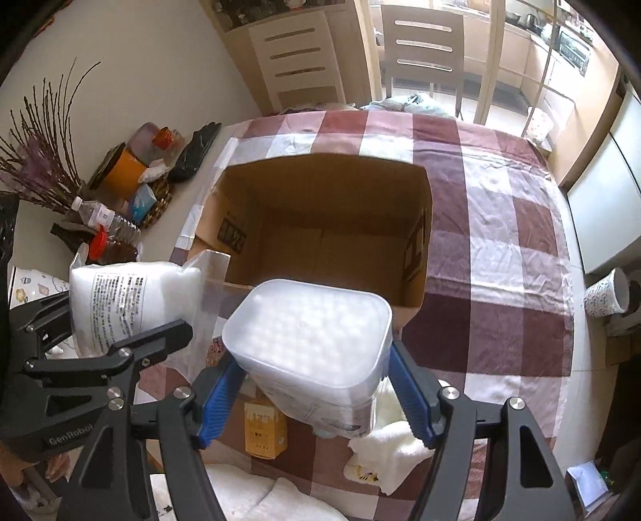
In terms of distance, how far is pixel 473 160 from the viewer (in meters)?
0.366

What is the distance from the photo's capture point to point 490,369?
0.266 metres

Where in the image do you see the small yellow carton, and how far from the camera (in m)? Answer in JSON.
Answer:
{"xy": [264, 432], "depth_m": 0.276}

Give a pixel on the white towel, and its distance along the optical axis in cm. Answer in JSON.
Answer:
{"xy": [384, 453], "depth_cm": 21.9}

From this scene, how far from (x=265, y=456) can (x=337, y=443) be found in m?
0.102

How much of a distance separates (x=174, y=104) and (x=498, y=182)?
3.348ft

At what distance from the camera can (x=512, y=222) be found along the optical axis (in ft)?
1.034

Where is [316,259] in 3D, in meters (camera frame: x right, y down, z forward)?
(0.000, -0.025, 0.376)

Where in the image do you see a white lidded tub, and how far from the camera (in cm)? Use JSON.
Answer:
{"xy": [316, 341], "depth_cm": 9.3}

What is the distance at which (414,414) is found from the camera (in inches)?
2.98

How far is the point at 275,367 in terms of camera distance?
0.088 m

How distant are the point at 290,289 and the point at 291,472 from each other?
339mm

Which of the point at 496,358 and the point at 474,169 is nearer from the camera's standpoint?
the point at 496,358

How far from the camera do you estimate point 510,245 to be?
0.307m

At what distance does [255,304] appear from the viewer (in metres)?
0.111

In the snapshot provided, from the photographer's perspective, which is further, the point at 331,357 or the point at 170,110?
the point at 170,110

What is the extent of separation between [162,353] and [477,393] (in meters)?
0.364

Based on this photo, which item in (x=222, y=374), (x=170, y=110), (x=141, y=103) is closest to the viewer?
(x=222, y=374)

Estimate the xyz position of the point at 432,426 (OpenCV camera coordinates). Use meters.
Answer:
(0.037, 0.048, 0.062)

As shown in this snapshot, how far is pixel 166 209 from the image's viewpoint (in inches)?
20.65
